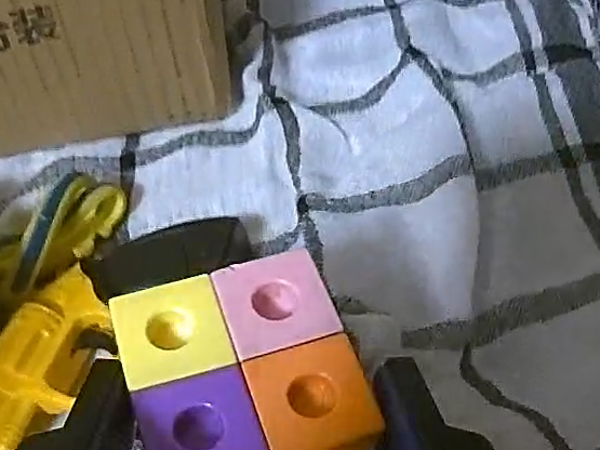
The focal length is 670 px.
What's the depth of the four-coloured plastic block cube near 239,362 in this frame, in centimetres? ~11.1 centimetres
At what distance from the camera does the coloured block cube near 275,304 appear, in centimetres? ~12.1 centimetres
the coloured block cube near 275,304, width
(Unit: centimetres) ~1.9 centimetres
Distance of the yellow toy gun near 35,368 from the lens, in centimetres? ~16.3 centimetres
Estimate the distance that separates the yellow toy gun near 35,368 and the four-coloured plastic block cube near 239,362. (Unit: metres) ~0.076 metres
